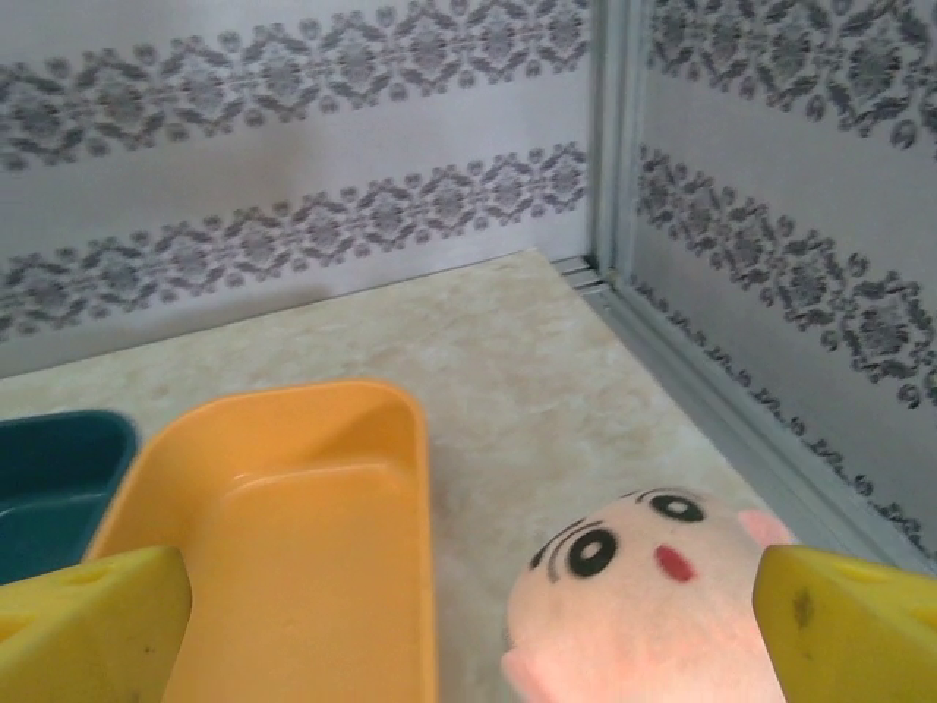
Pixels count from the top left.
To lose sight of the pink plush doll located at (630, 611) as quickly as possible by panning, which way should the camera go, right or left?
Left
Within the frame, could more equal-width items be lined up side by side to the right of the orange plastic tub located at (287, 491) than to its left?
Yes
